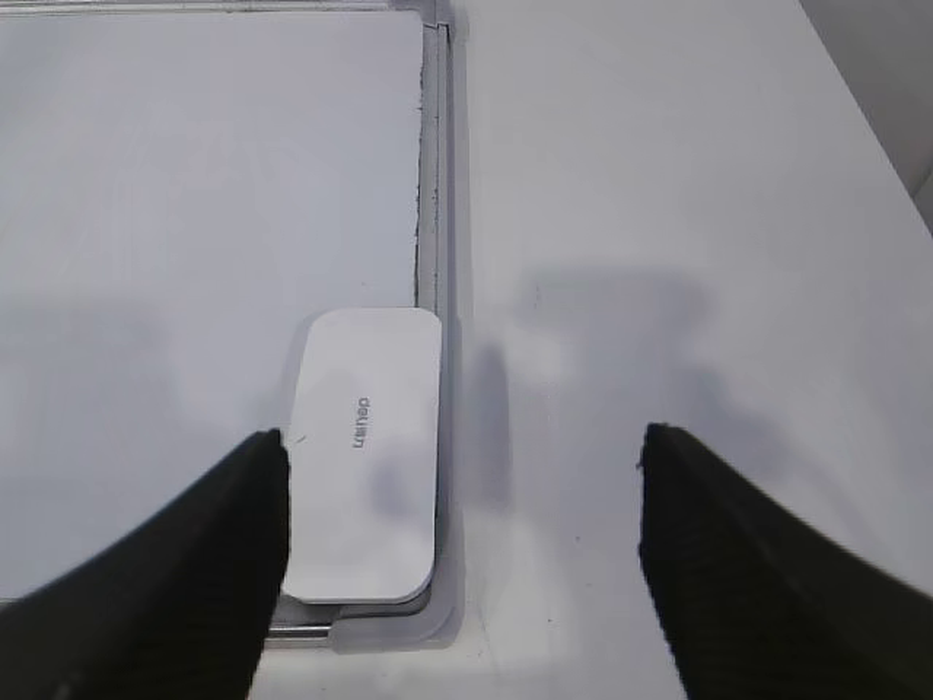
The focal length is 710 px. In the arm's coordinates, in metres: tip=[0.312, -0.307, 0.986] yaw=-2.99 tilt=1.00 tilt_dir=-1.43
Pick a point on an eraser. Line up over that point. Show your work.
Eraser: pixel (363, 455)
Going straight down, the gripper lands at: (448, 653)
Error right in the image ≈ -0.033 m
Error up in the image ≈ 0.066 m
Image right, in the arm's axes = (cos(yaw), sin(yaw)) = (cos(-2.99), sin(-2.99)) = (-0.989, -0.151)
Image up, in the arm's axes = (-sin(yaw), cos(yaw)) = (0.151, -0.989)
Move = error right × image right + error up × image up = -0.033 × (-0.989, -0.151) + 0.066 × (0.151, -0.989) = (0.043, -0.060) m
New position = tip + move = (0.312, -0.307) + (0.043, -0.060) = (0.355, -0.367) m
Length of the move = √(0.043² + (-0.060)²) = 0.074 m
Lined up already (within 0.02 m)? 0.074 ≥ 0.02, so no
